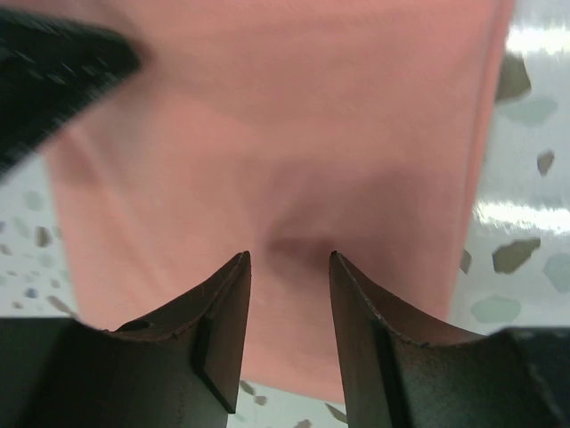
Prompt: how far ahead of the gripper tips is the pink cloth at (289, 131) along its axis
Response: 1.5 inches or so.

